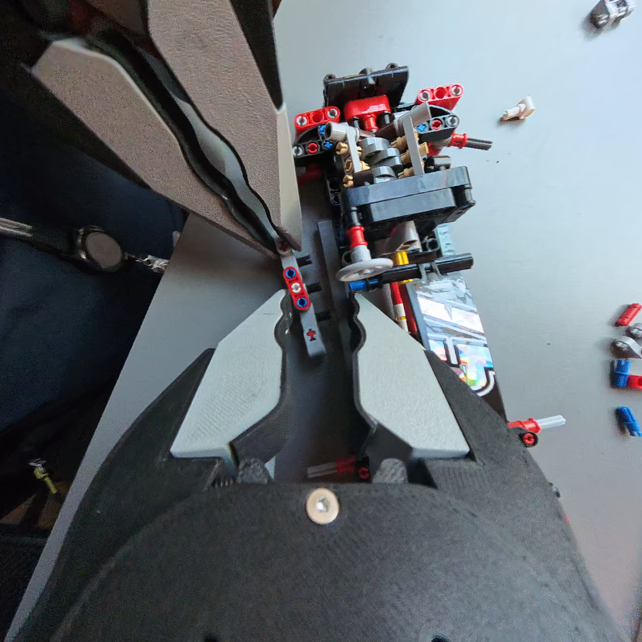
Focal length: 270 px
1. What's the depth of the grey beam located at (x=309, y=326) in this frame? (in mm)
Around 145 mm.
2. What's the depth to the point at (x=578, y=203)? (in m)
Around 0.162 m.
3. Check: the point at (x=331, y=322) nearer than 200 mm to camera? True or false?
True.
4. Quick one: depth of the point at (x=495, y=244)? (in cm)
Around 16.1 cm.
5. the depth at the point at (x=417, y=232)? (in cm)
Around 12.0 cm.
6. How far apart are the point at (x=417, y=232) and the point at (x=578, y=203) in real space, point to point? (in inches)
Around 4.9 in.
